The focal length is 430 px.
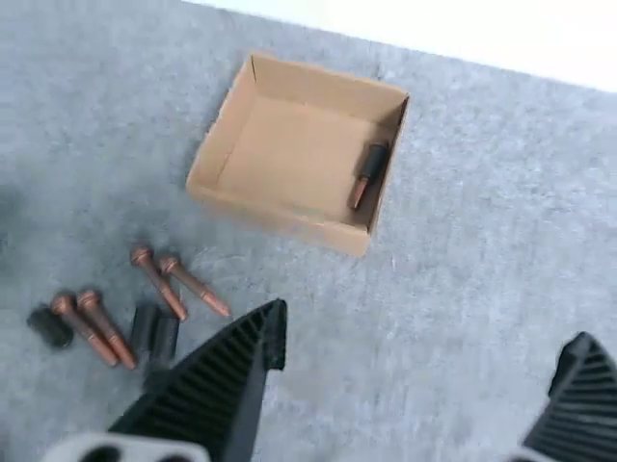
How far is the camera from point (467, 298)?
363 millimetres

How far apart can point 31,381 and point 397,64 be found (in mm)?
443

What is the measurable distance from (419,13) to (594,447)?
0.45 metres

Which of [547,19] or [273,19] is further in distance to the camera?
[273,19]

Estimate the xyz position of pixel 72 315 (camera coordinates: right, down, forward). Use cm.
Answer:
(-19.7, 6.7, 34.9)

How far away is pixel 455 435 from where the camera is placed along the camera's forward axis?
32.3cm

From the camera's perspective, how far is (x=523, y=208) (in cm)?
39.8

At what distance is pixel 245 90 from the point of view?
16.43 inches

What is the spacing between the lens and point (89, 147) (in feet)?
1.37

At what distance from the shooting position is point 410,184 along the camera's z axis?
40.7cm

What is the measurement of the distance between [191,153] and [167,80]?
0.10 meters

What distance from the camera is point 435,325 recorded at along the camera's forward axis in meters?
0.35

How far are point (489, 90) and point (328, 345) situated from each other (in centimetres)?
30.9

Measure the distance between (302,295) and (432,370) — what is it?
11.9cm

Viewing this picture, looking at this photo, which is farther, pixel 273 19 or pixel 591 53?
pixel 273 19

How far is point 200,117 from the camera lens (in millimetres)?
433

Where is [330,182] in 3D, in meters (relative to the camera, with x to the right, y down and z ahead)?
(0.010, -0.046, 0.406)

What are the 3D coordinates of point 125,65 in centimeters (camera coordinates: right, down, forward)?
(-20.4, -17.4, 45.9)

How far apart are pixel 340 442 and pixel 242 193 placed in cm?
22.4

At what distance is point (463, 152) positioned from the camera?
421 mm

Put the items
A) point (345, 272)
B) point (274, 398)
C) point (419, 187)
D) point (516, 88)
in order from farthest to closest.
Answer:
point (516, 88) → point (419, 187) → point (345, 272) → point (274, 398)

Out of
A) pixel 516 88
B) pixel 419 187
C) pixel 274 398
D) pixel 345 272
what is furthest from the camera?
pixel 516 88

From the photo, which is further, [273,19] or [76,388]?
[273,19]
